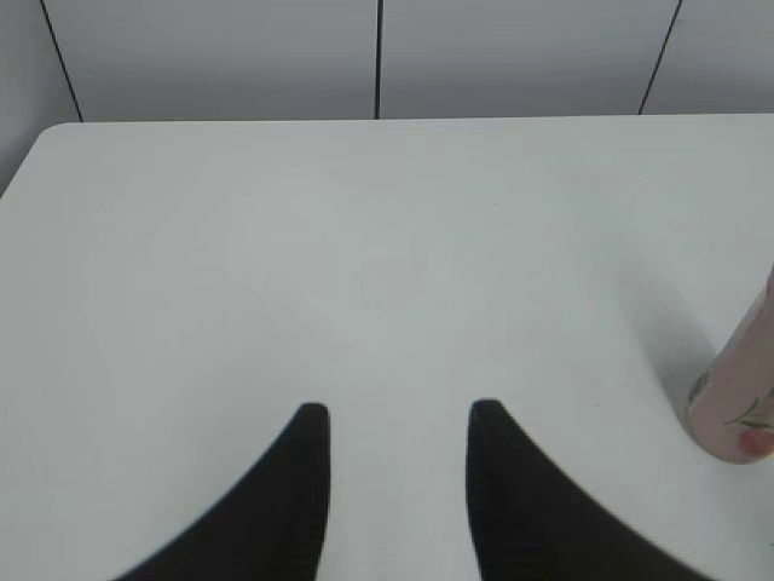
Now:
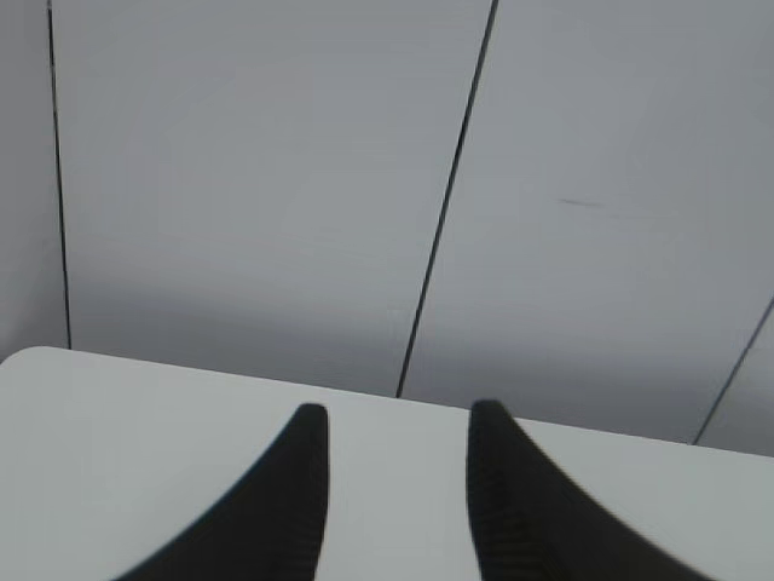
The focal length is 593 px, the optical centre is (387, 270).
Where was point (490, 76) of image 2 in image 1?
out of view
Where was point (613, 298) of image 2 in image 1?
out of view
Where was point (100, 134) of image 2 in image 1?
out of view
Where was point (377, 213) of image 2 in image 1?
out of view
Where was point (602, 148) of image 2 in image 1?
out of view
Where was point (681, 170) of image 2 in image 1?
out of view
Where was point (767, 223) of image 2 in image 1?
out of view
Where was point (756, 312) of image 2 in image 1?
out of view
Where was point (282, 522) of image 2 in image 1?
on the gripper
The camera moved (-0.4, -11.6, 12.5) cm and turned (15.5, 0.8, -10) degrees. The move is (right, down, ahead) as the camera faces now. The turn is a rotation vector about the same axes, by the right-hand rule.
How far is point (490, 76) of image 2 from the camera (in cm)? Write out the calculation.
In image 1: out of view, so can't triangulate
Estimated depth ≈ 52.4 cm
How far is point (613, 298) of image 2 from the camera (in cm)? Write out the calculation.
In image 1: out of view, so can't triangulate
Estimated depth ≈ 63.3 cm
